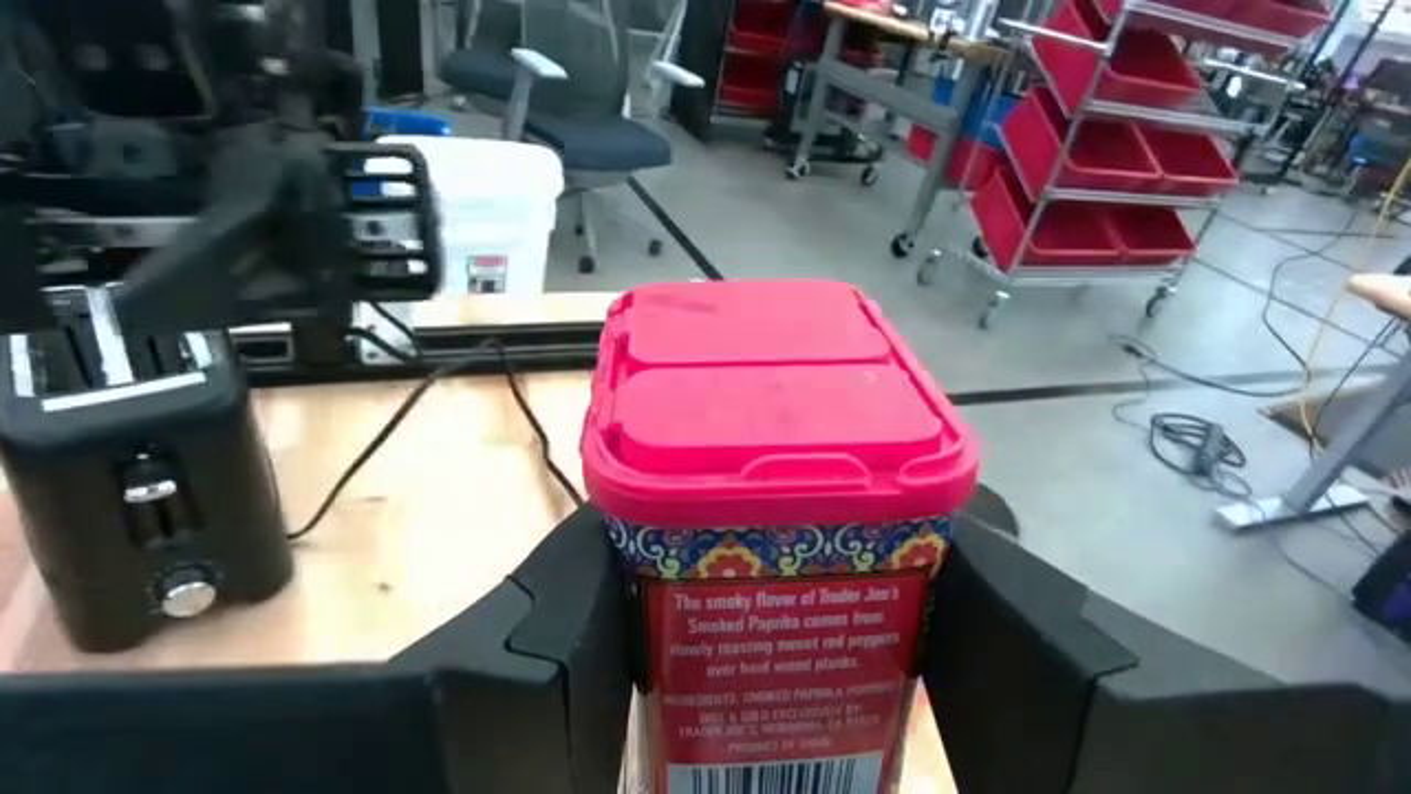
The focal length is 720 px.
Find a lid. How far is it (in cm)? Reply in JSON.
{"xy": [772, 415], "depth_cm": 8.1}
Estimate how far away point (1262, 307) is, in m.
3.804
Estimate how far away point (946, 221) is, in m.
3.631
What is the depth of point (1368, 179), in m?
5.234
